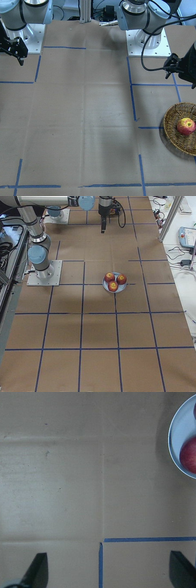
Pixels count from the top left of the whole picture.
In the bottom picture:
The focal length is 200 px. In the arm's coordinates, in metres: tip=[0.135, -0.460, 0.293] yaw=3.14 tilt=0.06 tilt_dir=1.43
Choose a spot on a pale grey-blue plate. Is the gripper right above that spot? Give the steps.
Pale grey-blue plate: at (178, 428)
Spot straight below the gripper: (99, 491)
Gap right in the picture ≈ 0.167 m
Gap up in the picture ≈ 0.132 m
Picture right, in the arm's axes = (cos(yaw), sin(yaw)) = (cos(3.14), sin(3.14)) = (-1.000, 0.002)
Picture up, in the arm's axes = (-sin(yaw), cos(yaw)) = (-0.002, -1.000)
Move = gap right × picture right + gap up × picture up = 0.167 × (-1.000, 0.002) + 0.132 × (-0.002, -1.000) = (-0.167, -0.132) m
Goal = tip + move = (0.135, -0.460) + (-0.167, -0.132) = (-0.032, -0.592) m
Length of the move = √((-0.167)² + (-0.132)²) = 0.213 m
Lined up (within 0.02 m)? 0.213 ≥ 0.02, so no
